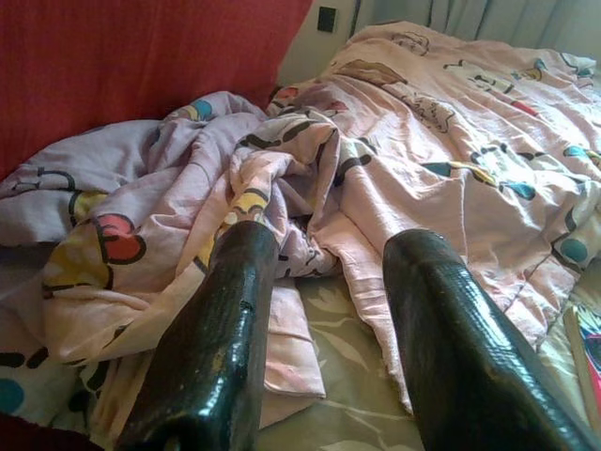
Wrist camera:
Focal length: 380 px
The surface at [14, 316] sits 27.3 cm from the camera.
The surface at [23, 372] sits 26.2 cm from the camera.
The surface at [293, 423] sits 28.4 cm from the camera.
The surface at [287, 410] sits 27.5 cm from the camera.
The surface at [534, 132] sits 69.3 cm from the camera.
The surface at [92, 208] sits 30.4 cm from the camera.
